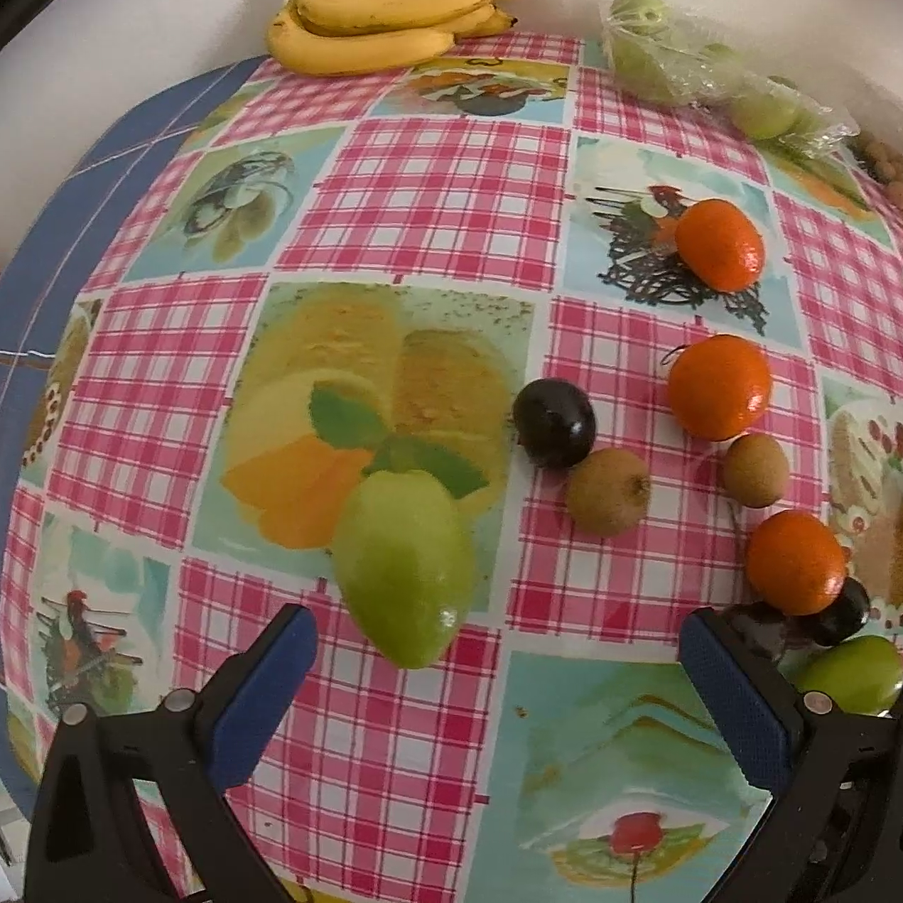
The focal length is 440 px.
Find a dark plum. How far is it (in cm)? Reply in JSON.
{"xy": [552, 413], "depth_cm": 12.1}
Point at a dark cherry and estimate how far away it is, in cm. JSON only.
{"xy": [761, 625], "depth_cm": 11.4}
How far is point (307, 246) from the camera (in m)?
0.163
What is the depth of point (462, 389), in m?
0.148
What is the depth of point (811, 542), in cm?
10.8
